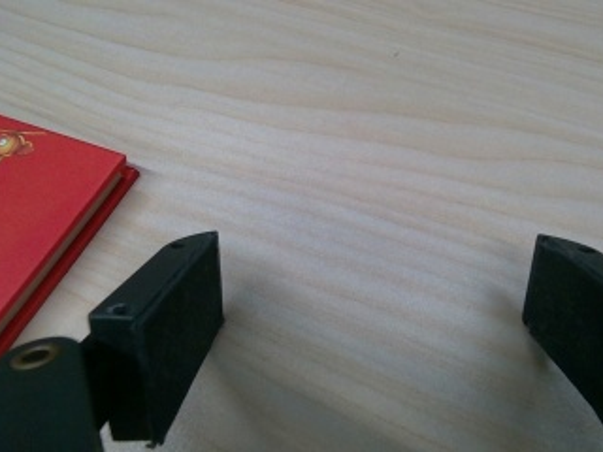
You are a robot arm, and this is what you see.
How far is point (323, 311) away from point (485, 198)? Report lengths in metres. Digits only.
0.058
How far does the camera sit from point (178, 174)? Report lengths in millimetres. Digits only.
127
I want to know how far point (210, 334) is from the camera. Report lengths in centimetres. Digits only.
9.1
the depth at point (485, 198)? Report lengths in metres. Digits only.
0.116
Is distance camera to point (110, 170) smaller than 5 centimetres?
no
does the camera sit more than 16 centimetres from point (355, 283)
no
